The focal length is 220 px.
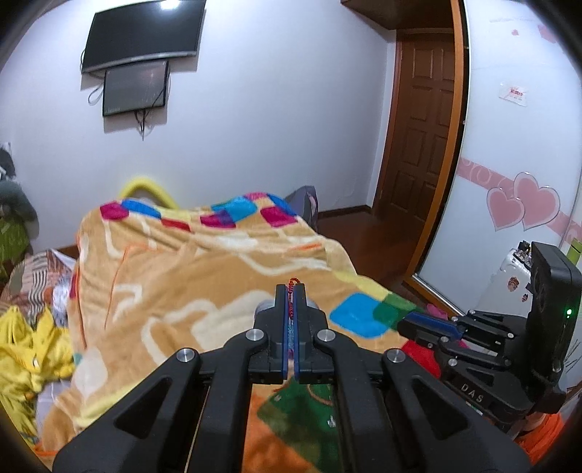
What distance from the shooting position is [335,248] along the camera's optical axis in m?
0.663

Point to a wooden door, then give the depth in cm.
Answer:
(426, 120), 144.9 cm

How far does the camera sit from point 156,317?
11.72 inches

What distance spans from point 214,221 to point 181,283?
16.92 inches

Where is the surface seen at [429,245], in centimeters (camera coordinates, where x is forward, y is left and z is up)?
(112.4, -79.9, -6.2)

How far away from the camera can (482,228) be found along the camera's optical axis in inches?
32.41

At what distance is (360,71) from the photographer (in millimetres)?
1479

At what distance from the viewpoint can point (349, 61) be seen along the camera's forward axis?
54.42 inches

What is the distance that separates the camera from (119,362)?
21.5 centimetres

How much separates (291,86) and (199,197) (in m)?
0.992

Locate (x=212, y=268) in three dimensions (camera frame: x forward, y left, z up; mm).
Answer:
(398, 147, -63)

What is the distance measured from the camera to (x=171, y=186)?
4.113 feet

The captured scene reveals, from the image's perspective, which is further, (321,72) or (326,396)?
(321,72)

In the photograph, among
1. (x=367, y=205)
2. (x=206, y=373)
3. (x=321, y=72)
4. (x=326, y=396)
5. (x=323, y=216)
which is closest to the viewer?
(x=206, y=373)

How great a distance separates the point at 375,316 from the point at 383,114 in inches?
82.23

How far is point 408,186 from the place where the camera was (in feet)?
5.864

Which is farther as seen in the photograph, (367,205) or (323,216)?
(367,205)

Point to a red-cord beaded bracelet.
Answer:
[290, 286]

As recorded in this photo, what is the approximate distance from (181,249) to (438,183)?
1180 mm
